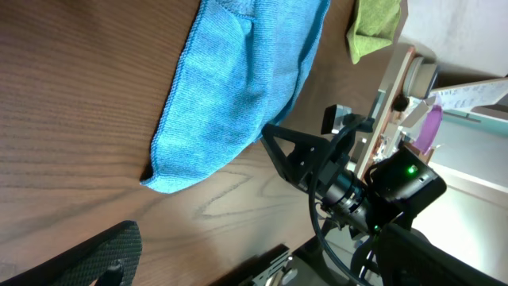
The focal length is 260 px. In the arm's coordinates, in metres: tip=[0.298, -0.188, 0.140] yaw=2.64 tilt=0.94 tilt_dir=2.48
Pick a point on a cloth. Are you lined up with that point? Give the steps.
Cloth: pixel (246, 59)
Going straight down, the gripper lands at: (70, 116)
Error right in the image ≈ 0.172 m
Error up in the image ≈ 0.003 m
Image right, in the arm's axes = (cos(yaw), sin(yaw)) = (cos(2.64), sin(2.64)) = (-0.877, 0.481)
Image up, in the arm's axes = (-sin(yaw), cos(yaw)) = (-0.481, -0.877)
Move = error right × image right + error up × image up = 0.172 × (-0.877, 0.481) + 0.003 × (-0.481, -0.877) = (-0.152, 0.080) m
New position = tip + move = (0.298, -0.188) + (-0.152, 0.080) = (0.146, -0.108) m
Length of the move = √((-0.152)² + 0.080²) = 0.172 m
Lined up (within 0.02 m)? 0.172 ≥ 0.02, so no
